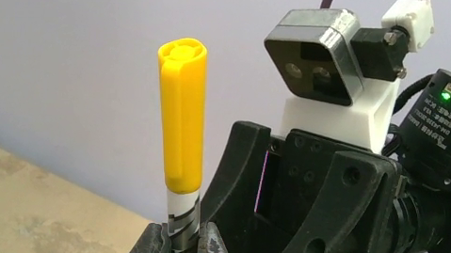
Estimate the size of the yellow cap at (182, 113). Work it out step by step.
Real size ~ 4.4 cm
Endpoints: (182, 39), (182, 193)
Apparent size = 193 - 39 = 154 px
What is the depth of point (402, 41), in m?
0.174
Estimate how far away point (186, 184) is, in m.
0.121
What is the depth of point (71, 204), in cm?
67.5
